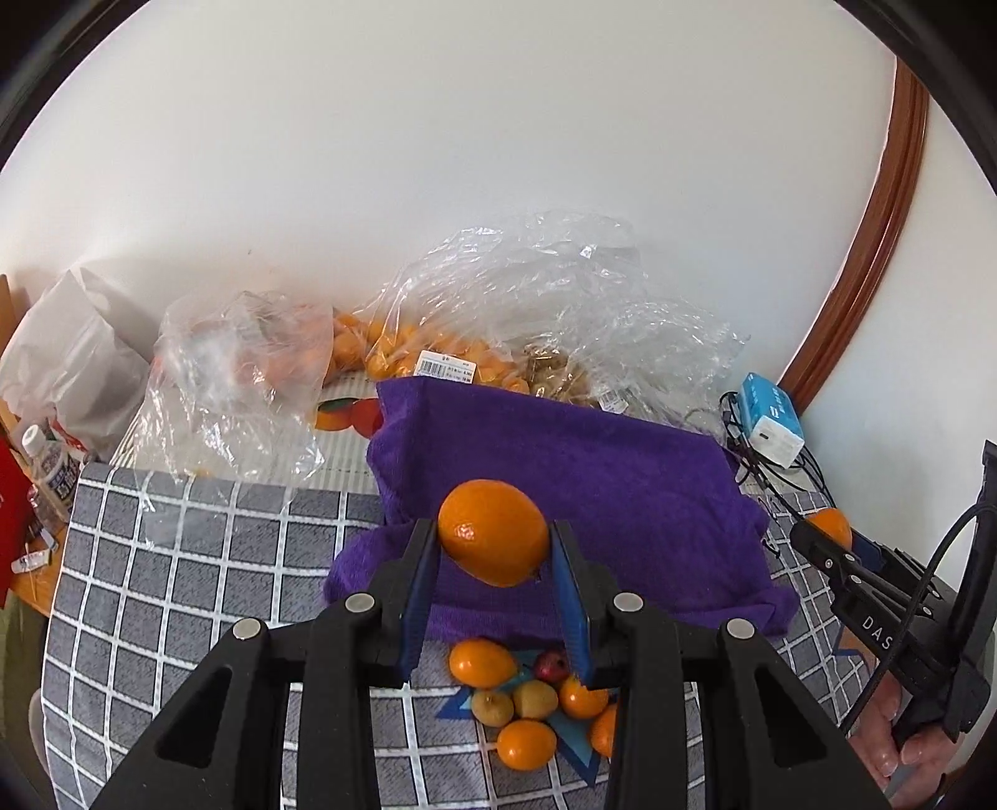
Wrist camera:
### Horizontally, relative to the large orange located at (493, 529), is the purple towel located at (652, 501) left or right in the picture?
right

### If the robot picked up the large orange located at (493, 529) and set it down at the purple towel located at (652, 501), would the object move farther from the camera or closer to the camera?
farther

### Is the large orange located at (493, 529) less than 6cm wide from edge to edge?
Yes

